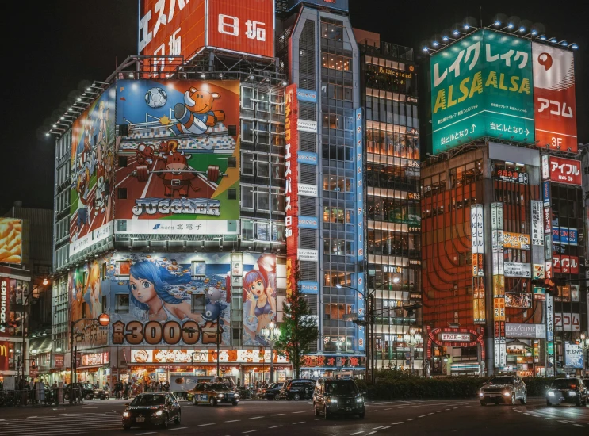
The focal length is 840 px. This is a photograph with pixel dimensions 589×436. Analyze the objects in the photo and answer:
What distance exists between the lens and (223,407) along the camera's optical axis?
58.1 metres

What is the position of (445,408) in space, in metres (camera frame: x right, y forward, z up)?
(9.16, 50.66, -11.54)

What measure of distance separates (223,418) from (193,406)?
18.7 meters

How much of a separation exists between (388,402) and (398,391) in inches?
152

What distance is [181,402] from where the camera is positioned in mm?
71750

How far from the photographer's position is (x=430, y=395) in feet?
225

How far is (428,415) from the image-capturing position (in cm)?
4275

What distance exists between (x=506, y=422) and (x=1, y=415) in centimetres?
2990

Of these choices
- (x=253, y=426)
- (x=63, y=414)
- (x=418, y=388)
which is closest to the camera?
(x=253, y=426)

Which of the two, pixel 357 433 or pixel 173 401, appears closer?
pixel 357 433

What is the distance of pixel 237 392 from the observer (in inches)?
2422

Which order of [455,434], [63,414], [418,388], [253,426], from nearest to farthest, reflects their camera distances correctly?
[455,434]
[253,426]
[63,414]
[418,388]

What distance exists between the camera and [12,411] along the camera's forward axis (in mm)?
55875

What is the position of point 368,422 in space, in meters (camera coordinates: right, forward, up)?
(3.34, 37.88, -9.27)

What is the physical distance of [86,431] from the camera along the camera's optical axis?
116ft

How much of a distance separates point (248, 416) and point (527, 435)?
18.0 meters

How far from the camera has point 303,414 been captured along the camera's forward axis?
45.7 m

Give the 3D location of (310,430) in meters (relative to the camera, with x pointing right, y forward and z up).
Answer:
(0.65, 34.16, -8.65)

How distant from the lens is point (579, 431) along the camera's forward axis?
31828mm

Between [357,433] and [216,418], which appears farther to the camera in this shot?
[216,418]

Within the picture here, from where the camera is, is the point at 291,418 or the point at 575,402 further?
the point at 575,402

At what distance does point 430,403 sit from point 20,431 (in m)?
31.3

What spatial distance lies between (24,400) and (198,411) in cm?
2113
